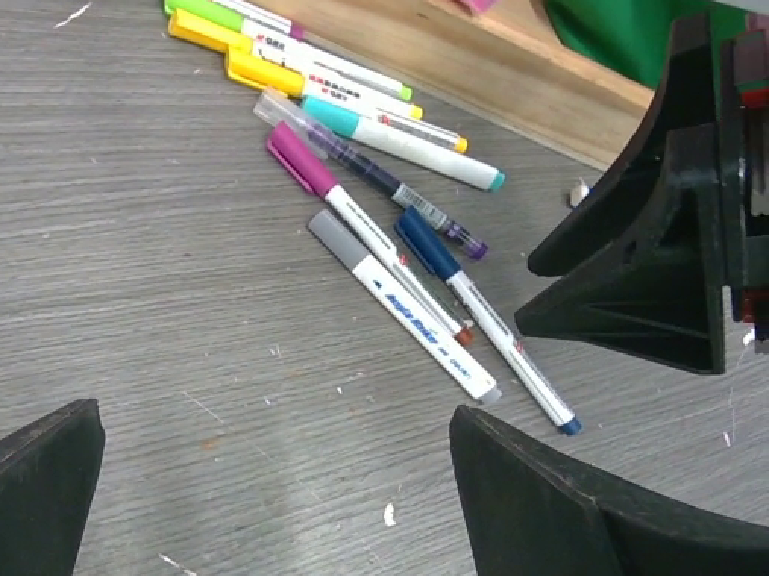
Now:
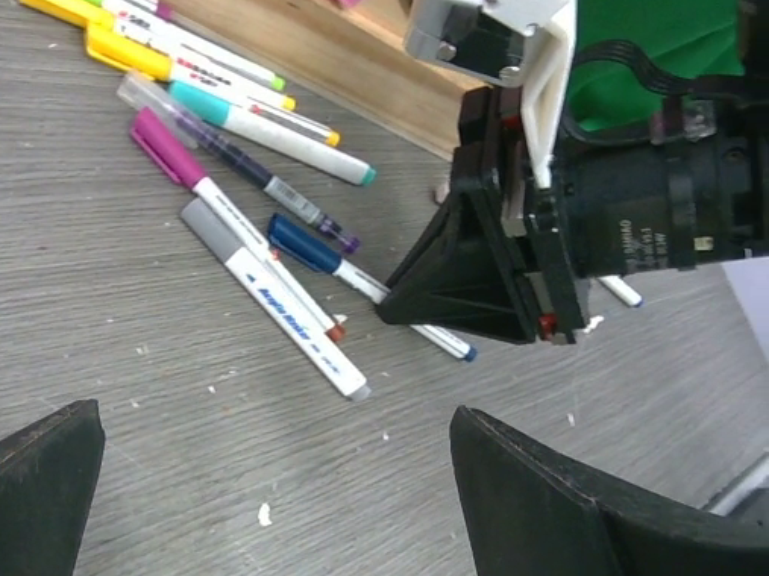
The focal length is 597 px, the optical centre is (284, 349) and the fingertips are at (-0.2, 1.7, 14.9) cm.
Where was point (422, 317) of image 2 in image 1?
[569, 331]
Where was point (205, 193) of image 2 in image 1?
[336, 201]
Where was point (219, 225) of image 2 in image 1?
[346, 232]
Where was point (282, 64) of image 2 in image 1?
[411, 74]
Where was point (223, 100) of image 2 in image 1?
[353, 112]
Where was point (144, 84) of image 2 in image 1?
[279, 100]
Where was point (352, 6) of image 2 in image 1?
[483, 12]
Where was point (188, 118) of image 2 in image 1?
[319, 131]
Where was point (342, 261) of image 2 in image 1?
[459, 268]
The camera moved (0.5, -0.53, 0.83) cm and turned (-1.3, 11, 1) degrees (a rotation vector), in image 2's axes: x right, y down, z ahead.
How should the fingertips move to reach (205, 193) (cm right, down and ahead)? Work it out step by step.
Same point in image 1: (336, 201)
Lens distortion: small
With the camera's turn undone = (336, 201) rotated by (1.3, -11, -1) degrees = (218, 186)
Parallax in x = 218 − 205 = 13 px
Pixels from centre = 218 − 284 = -66 px
Depth = (focal length × move right − pixels from centre × move ahead) / parallax = (597 × 0.5 − (-66) × 0.83) / 13 = (298.5 − (-54.78)) / 13 = 353.28 / 13 = 27.2 cm
Right of the camera = (x − centre x) × depth / focal length = (205 − 284) × 27.2 / 597 = -3.6 cm
Down from the camera = (y − centre y) × depth / focal length = (193 − 349) × 27.2 / 597 = -7.1 cm
From the fingertips = (right, down, depth) − fingertips = (-3.6, -7.1, 27.2) − (-0.2, 1.7, 14.9) = (-3.4, -8.8, 12.3) cm
Between the fingers? no
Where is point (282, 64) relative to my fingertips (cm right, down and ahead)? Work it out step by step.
Same point in image 1: (411, 74)
Lens distortion: small
With the camera's turn undone = (411, 74) rotated by (1.3, -11, -1) degrees = (290, 62)
Parallax in x = 290 − 282 = 8 px, too small to triangulate
Depth by eye ≈ 33.3 cm
Right of the camera ≈ -0.1 cm
Down from the camera ≈ -16.1 cm
From the fingertips = (right, down, depth) − fingertips = (-0.1, -16.1, 33.3) − (-0.2, 1.7, 14.9) = (0.1, -17.8, 18.4) cm
Between the fingers? no
